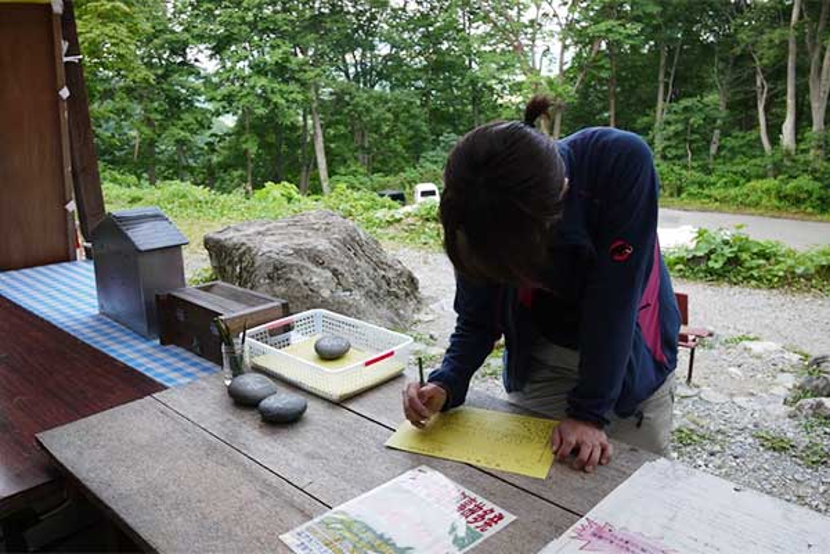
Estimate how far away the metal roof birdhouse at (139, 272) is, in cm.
170.8
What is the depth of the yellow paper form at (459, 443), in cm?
100.0
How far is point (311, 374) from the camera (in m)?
1.31
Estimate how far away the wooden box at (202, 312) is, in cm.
157.5
